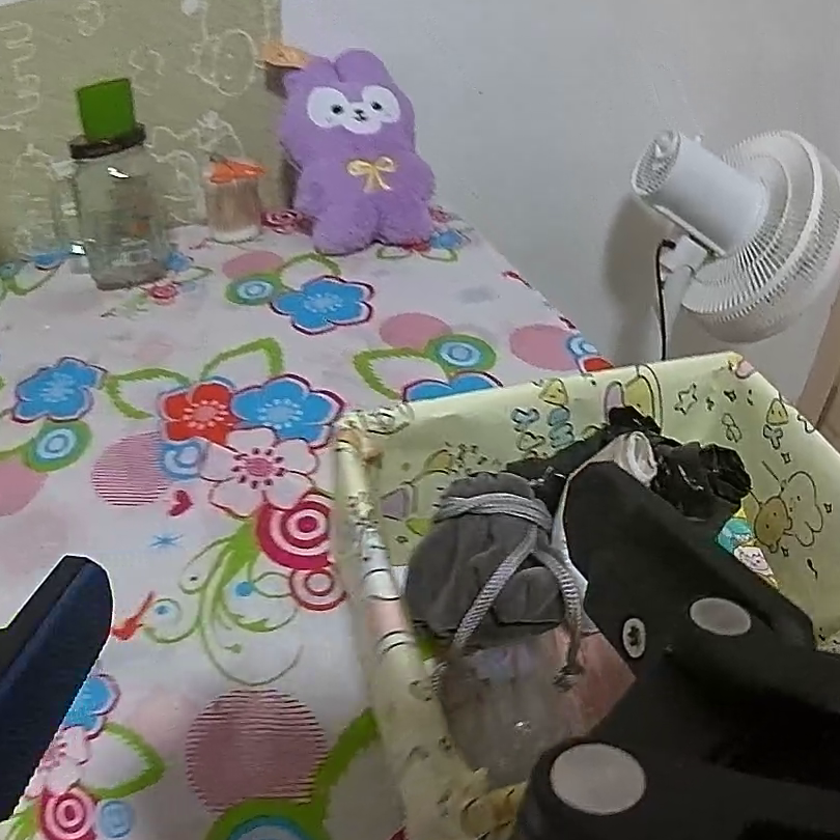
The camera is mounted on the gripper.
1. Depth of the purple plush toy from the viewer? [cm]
56.5
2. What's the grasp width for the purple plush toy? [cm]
11.6
